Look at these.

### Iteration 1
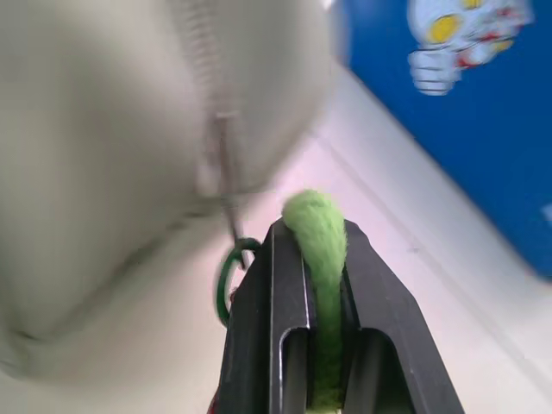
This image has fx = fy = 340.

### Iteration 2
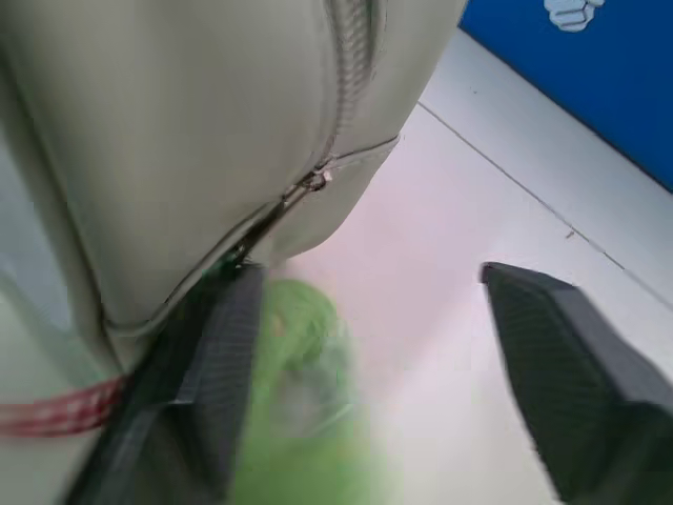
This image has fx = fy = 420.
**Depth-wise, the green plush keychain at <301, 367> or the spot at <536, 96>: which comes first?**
The green plush keychain at <301, 367>

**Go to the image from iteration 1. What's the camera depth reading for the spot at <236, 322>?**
2.3 in

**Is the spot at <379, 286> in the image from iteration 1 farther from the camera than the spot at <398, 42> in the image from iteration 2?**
No

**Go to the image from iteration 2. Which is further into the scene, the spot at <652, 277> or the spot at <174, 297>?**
The spot at <652, 277>

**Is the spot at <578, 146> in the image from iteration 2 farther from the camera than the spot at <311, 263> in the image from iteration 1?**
Yes

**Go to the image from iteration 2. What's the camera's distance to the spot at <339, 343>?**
6.0 in

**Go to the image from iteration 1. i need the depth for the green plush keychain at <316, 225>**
2.8 in

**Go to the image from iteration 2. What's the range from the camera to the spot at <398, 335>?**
6.3 in

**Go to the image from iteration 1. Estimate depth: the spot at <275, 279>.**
2.4 in

